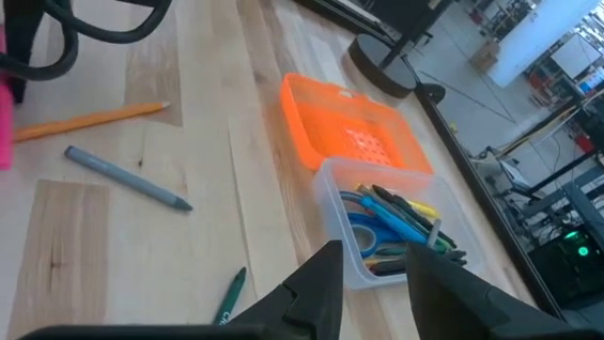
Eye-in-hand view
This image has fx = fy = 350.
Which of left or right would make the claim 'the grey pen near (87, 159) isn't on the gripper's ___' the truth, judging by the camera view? Right.
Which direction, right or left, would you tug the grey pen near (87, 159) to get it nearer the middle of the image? Right.
